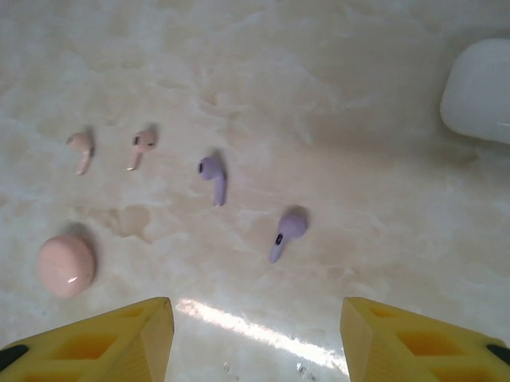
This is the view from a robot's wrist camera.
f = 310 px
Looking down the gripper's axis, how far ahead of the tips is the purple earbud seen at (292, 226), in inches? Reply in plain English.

Ignoring sideways offset, the purple earbud seen at (292, 226) is ahead of the fingertips along the gripper's pointing direction by 3.5 inches.

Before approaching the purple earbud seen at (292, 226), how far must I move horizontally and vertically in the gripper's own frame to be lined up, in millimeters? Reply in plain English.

The sideways and vertical offset from the gripper's axis to the purple earbud seen at (292, 226) is 22 millimeters to the right and 24 millimeters down.

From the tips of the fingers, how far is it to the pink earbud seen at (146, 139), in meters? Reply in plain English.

The separation between the fingertips and the pink earbud seen at (146, 139) measures 0.164 meters.

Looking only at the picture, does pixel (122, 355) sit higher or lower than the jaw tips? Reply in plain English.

Pixel (122, 355) is lower in the picture.

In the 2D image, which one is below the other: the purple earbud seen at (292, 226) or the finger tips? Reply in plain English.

The finger tips appear below the purple earbud seen at (292, 226) in the 2D image.

